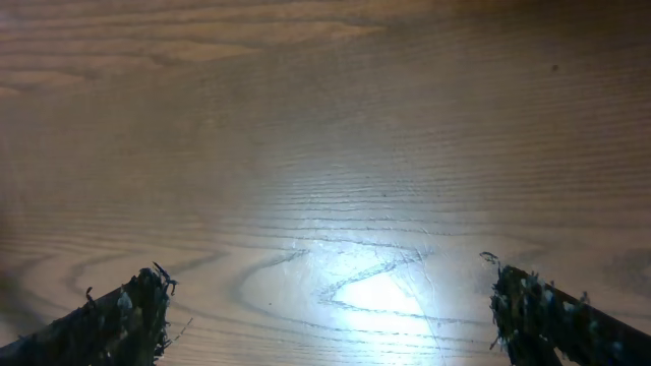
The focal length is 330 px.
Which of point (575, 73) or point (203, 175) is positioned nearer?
point (575, 73)

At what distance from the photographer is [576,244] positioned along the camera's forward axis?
0.250 m

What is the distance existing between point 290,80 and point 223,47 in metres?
0.067

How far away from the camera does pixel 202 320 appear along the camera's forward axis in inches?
13.59

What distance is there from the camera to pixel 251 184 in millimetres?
302

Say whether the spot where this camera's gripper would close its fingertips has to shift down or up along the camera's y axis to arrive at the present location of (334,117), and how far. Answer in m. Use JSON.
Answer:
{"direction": "up", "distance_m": 0.088}

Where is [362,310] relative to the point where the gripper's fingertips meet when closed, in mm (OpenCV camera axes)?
(37, 83, 206)

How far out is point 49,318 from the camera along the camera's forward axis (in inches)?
15.67

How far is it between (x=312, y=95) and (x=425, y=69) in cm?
9.1

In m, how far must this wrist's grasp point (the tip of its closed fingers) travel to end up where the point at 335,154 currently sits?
0.193

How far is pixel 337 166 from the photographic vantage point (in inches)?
11.05

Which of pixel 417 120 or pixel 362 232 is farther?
pixel 362 232

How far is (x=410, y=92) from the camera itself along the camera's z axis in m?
0.256

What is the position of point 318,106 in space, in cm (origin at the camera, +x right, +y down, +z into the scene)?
(-0.3, -6.2, 27.4)

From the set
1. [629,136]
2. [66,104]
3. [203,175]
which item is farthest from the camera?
[66,104]

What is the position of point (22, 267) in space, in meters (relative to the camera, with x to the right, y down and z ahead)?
(-0.358, 0.104, 0.391)

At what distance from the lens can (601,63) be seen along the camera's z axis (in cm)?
22.5

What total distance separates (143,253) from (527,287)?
0.360 metres

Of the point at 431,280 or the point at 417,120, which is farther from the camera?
the point at 431,280

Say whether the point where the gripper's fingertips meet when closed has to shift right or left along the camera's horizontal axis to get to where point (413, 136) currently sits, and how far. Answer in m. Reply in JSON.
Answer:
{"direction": "right", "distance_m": 0.072}

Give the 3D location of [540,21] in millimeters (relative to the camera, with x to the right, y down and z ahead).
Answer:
(152, -111, 228)

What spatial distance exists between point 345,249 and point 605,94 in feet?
0.736

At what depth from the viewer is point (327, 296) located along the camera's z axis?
30.7cm

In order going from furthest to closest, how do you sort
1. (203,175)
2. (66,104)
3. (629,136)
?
(66,104) > (203,175) > (629,136)

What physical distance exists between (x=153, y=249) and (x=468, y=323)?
0.312 meters

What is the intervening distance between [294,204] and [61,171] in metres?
0.262

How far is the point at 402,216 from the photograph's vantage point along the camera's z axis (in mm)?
276
